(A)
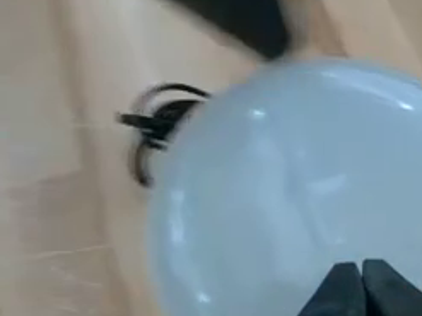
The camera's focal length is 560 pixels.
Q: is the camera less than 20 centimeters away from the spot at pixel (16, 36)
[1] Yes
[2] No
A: 2
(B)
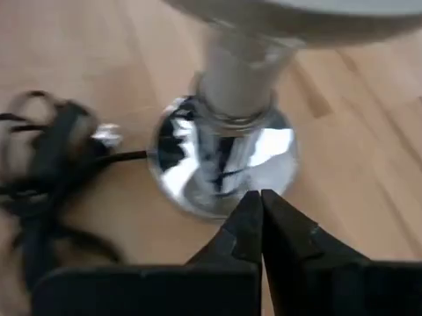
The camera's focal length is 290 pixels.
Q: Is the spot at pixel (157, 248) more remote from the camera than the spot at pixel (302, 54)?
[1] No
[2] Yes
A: 1
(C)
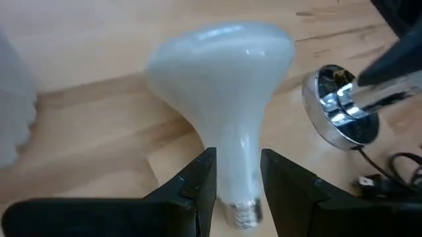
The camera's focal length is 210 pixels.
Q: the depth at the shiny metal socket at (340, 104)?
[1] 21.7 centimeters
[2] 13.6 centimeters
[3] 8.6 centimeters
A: 1
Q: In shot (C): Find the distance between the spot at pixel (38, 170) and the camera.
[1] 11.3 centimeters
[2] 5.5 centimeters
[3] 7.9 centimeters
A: 1
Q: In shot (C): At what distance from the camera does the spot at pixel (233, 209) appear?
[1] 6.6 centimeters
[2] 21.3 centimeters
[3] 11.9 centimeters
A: 3
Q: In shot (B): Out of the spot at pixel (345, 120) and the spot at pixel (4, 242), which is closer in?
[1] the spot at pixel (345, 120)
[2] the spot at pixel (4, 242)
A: 2
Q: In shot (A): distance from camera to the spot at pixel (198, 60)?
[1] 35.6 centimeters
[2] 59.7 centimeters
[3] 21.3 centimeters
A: 1
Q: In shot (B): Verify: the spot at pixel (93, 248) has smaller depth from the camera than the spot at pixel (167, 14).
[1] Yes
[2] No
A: 1
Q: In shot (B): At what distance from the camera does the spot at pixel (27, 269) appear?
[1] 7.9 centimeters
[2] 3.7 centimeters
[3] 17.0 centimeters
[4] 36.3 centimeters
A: 3
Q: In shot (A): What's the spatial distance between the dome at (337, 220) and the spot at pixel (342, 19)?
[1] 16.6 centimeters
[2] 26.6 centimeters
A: 2
